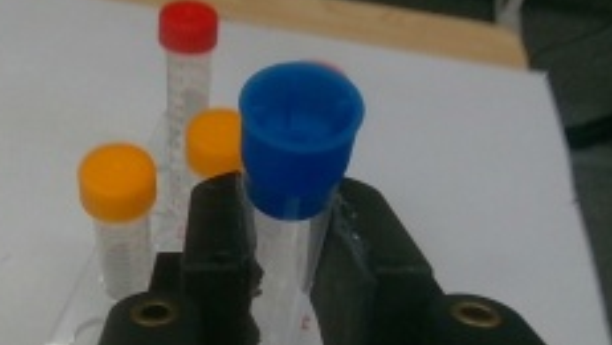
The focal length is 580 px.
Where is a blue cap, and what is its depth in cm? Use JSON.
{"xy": [300, 99], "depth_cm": 6.4}
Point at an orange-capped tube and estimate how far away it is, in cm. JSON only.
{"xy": [117, 165], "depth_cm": 15.3}
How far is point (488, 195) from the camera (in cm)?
32.0
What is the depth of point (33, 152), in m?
0.328
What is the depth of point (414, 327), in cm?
7.6
